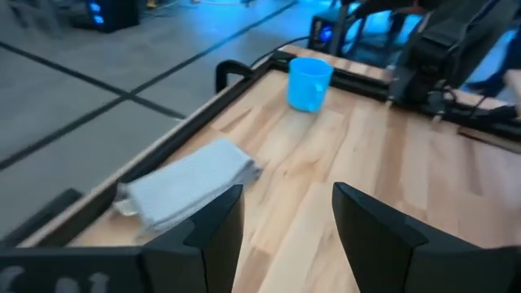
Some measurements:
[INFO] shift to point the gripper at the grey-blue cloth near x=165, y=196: left 142 mm, down 124 mm
